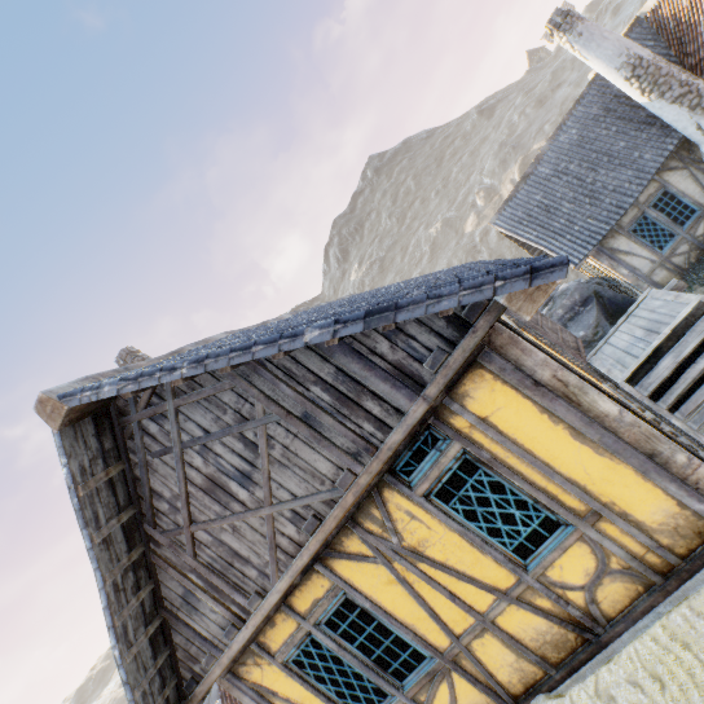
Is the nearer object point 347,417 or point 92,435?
point 347,417

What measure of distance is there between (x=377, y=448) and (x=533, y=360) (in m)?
1.69

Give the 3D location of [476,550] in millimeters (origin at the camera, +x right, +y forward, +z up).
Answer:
(1308, 4312, -2081)

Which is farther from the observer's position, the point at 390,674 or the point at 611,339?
the point at 611,339

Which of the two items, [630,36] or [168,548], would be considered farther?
[630,36]

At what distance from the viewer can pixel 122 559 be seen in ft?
15.1

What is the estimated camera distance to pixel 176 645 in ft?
17.1

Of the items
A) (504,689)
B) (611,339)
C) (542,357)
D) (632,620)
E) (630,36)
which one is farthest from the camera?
(630,36)

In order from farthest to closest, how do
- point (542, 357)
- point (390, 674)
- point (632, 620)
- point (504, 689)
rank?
point (390, 674) > point (504, 689) > point (632, 620) > point (542, 357)

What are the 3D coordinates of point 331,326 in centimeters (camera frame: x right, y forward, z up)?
(-15, 320, 19)

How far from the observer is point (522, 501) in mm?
4095

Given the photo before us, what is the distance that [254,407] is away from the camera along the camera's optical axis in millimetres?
4254

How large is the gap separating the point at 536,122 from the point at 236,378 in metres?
73.1

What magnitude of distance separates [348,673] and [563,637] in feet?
8.33

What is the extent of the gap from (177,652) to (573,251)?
14.2 m

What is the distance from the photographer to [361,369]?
3876 millimetres

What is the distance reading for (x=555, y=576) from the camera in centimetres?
418

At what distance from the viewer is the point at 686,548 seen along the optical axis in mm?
3838

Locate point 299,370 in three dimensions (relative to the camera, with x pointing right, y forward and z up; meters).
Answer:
(-0.51, 4.06, -0.19)

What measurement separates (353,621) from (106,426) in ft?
11.8

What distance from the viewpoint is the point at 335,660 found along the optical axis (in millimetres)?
5023

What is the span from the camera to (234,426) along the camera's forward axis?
14.2 feet

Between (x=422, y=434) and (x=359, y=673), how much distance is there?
3.22m
